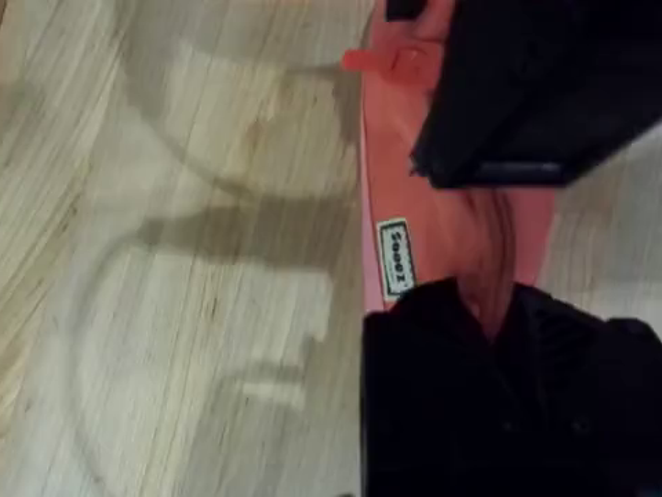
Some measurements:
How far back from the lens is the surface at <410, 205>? Roughly 20.1 centimeters
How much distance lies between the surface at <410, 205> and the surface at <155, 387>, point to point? Roughly 16.1 centimeters
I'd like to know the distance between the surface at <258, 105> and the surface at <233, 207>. Roughly 5.6 centimeters
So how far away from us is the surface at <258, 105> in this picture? Roughly 26.8 centimeters
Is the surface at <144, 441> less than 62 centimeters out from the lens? Yes
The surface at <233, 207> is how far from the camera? Roughly 26.4 centimeters
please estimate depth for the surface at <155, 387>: Roughly 25.9 centimeters
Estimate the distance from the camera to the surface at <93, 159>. Roughly 26.6 centimeters
